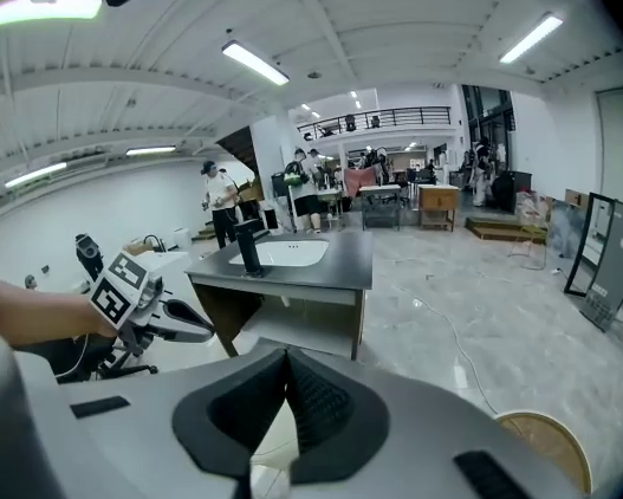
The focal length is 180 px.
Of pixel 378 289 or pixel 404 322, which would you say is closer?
pixel 404 322

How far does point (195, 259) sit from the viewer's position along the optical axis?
11.016 ft

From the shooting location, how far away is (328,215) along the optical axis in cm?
370.6

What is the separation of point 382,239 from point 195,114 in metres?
4.28

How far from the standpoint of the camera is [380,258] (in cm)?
226.0

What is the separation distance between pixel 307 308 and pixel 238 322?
1.595 ft

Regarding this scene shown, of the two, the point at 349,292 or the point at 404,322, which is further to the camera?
the point at 404,322

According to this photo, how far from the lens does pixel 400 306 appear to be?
4.595 ft

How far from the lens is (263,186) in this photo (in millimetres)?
4156

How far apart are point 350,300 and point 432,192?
3.13 m

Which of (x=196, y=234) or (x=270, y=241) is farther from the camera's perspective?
(x=196, y=234)

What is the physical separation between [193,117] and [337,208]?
11.765 feet

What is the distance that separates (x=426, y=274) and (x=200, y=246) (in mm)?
4823

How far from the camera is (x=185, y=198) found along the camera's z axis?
4746mm

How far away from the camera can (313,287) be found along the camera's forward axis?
53.2cm

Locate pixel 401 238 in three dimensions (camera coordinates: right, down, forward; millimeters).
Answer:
(1465, -195, 2822)

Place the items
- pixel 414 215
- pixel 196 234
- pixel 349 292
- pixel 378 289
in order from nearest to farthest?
pixel 349 292, pixel 378 289, pixel 414 215, pixel 196 234

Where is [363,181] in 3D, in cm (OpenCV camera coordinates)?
(105.8, -137.4, 352.5)

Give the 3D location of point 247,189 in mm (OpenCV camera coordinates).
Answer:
(-1549, -1497, 4185)

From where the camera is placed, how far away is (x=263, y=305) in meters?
1.33

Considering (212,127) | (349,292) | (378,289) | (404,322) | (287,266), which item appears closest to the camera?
(349,292)

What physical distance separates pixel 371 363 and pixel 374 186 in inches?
132.55

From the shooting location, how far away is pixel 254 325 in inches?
44.24
